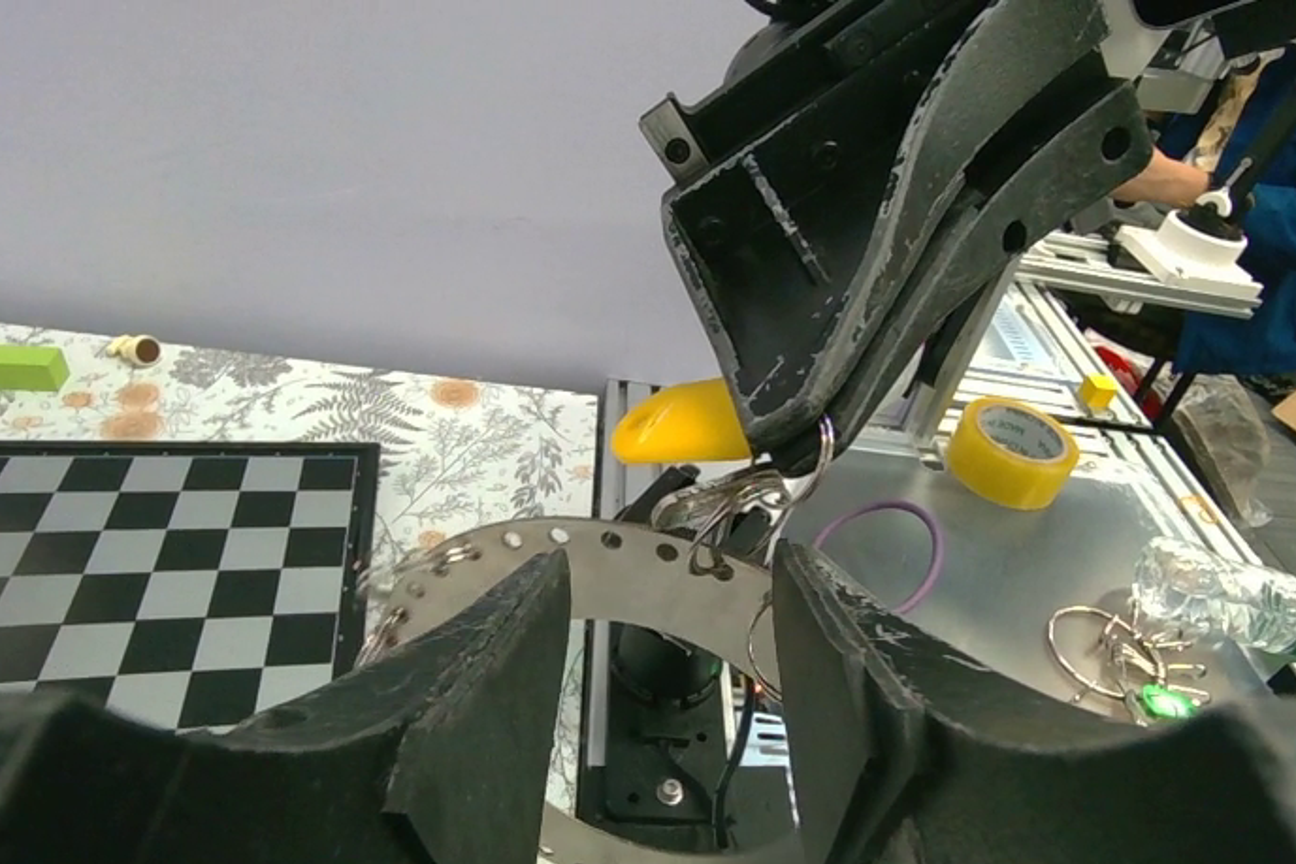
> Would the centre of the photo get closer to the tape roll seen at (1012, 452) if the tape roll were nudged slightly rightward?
No
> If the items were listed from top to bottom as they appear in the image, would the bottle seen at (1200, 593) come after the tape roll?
Yes
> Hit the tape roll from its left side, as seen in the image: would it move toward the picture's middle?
No
